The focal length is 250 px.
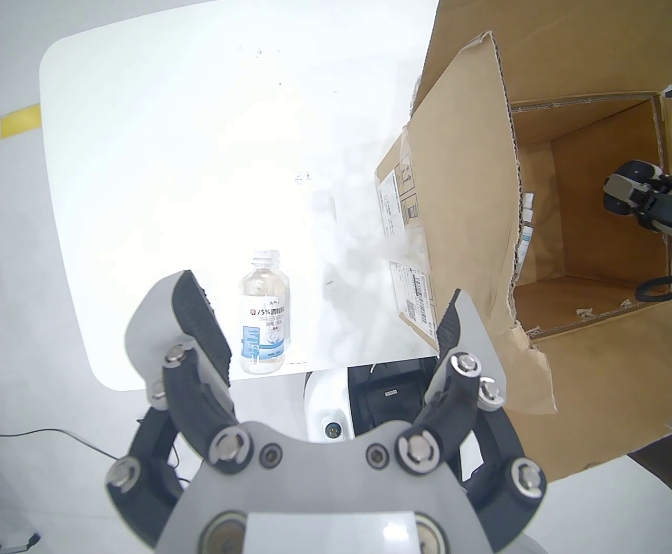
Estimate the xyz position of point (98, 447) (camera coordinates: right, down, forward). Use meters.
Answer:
(-1.037, 0.760, 1.047)

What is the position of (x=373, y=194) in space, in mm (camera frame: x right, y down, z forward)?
(73, -133, 391)

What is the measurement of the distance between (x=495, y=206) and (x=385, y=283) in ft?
0.928

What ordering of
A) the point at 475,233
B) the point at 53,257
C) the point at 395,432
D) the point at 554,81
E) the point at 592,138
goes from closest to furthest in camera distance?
the point at 395,432 → the point at 475,233 → the point at 554,81 → the point at 592,138 → the point at 53,257

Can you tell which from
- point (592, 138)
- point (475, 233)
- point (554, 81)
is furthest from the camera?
point (592, 138)

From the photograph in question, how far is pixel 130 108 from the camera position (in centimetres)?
35.9

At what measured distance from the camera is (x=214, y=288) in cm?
40.1

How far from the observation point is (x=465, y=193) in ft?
0.511

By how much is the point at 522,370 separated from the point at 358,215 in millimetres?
297

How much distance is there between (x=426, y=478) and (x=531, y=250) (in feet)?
1.553

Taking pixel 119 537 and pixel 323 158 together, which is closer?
pixel 323 158

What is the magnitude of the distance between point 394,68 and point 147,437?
0.499 meters

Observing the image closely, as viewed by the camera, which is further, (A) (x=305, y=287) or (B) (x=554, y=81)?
(A) (x=305, y=287)

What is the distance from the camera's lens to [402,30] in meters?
0.357

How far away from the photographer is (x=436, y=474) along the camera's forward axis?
0.181 ft

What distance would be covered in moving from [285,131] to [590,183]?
452 millimetres

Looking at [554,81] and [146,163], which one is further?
[146,163]

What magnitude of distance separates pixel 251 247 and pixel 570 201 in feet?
1.656

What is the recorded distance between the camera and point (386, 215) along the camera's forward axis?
36.5 centimetres

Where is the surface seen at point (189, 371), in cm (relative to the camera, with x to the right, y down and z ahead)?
(-4.4, 2.9, 8.0)

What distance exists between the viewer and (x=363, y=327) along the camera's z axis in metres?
0.422

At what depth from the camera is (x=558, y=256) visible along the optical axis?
1.305 feet

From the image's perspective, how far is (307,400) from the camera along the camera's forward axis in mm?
749
